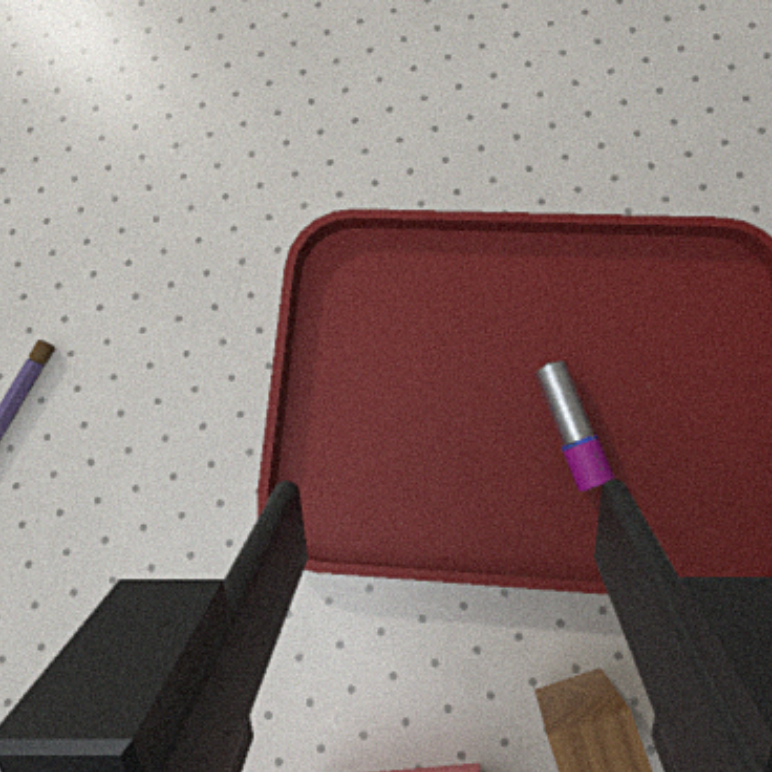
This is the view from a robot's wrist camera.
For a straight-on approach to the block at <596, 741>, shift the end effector 4.5 centimetres to the right and 8.8 centimetres down.
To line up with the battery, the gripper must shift right.
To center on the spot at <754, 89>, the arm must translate right.
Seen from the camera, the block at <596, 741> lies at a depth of 16.7 centimetres.
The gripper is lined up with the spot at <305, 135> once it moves 6.8 centimetres to the left and 9.0 centimetres up.
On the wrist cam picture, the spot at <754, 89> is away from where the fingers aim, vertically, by 10.8 centimetres up.
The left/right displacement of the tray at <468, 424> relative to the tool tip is 0.8 centimetres to the right.
